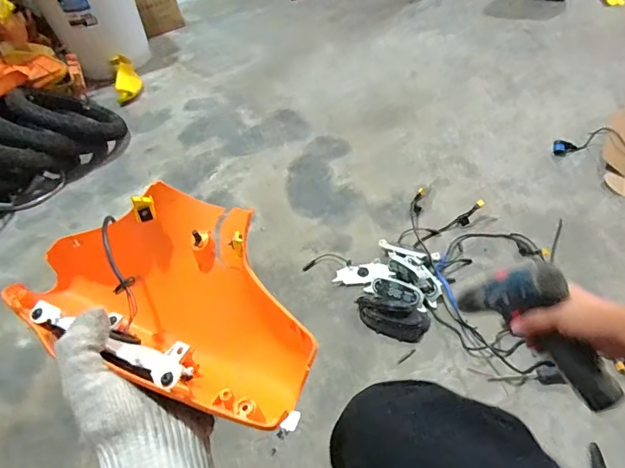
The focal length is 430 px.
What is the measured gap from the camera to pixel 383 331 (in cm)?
96.6

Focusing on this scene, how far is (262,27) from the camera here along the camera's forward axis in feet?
7.083

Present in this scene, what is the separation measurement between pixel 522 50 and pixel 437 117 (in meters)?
0.578

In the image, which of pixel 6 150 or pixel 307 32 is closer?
pixel 6 150

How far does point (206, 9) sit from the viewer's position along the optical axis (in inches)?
93.92

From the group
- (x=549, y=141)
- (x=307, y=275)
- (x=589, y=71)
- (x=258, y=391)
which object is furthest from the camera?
(x=589, y=71)

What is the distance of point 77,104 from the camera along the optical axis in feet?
5.170

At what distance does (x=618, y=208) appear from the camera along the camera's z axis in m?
1.130

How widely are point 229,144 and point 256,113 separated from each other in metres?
0.205

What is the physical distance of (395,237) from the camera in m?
1.149

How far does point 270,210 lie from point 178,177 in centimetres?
35.7

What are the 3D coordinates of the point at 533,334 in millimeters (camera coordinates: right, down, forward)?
(275, 126, 530)

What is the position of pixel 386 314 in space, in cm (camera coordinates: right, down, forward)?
(16.9, 18.3, 98.4)

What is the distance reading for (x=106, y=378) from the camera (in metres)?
0.302

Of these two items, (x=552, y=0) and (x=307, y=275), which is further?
(x=552, y=0)

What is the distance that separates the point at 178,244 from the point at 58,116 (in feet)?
4.531

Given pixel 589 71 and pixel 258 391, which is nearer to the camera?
pixel 258 391

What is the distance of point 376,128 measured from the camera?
4.988 ft

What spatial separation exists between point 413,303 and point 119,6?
177.9cm

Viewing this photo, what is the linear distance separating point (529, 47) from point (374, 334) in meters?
1.447

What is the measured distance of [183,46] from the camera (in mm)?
2088

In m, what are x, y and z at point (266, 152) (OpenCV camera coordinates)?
(-0.155, -0.275, 1.475)

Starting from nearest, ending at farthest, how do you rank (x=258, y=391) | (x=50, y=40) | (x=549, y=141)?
(x=258, y=391)
(x=549, y=141)
(x=50, y=40)
